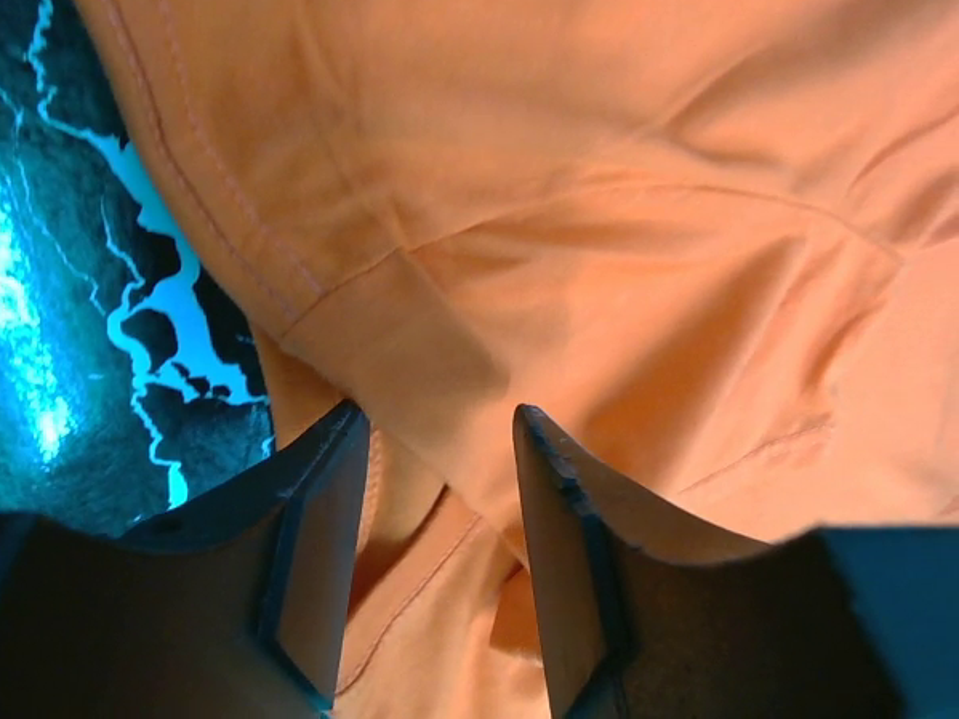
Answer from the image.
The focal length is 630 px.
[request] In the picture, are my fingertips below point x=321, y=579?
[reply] no
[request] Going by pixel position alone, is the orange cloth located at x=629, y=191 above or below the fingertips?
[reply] above
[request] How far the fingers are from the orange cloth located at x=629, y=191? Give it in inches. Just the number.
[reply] 3.0
